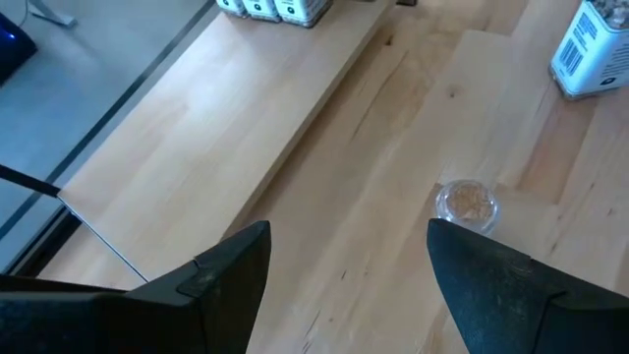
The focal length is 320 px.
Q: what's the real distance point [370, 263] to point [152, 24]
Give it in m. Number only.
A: 2.37
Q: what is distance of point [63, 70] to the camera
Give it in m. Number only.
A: 2.10
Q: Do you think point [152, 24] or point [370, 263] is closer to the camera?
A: point [370, 263]
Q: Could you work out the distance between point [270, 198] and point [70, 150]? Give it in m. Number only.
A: 1.92
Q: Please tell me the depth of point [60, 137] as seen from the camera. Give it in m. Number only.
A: 1.78
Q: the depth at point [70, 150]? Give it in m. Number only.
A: 1.71
